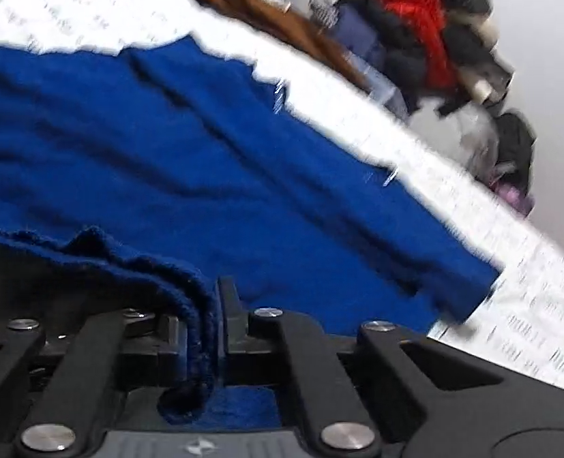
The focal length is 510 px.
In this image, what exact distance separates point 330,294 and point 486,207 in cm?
54.6

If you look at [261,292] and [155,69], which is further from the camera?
[155,69]

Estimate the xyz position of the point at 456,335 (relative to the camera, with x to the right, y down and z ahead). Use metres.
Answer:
(0.142, 0.087, 0.389)

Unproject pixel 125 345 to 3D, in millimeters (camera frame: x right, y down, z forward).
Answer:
(-29, 22, 91)

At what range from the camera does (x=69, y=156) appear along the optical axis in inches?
11.24

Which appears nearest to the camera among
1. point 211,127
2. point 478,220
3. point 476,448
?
point 476,448

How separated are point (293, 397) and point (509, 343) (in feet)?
1.39

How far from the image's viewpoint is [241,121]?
17.81 inches

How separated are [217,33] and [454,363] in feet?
2.56

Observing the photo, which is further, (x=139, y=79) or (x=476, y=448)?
(x=139, y=79)

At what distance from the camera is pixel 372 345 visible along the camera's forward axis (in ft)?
0.29

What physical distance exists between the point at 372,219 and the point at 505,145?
6.522ft

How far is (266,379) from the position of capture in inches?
3.83

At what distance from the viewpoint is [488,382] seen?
0.253 ft

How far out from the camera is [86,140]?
30.3 centimetres

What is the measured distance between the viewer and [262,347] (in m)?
0.10

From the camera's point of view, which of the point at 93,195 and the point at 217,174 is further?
the point at 217,174

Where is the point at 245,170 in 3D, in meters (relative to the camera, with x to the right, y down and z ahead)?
(-0.029, -0.046, 0.398)

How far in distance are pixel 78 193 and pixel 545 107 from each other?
249.9 centimetres

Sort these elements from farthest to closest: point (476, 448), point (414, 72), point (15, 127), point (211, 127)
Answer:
point (414, 72)
point (211, 127)
point (15, 127)
point (476, 448)

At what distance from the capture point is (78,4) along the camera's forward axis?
1.830 feet

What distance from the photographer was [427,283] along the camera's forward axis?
0.39m

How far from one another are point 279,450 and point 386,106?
123.6 cm
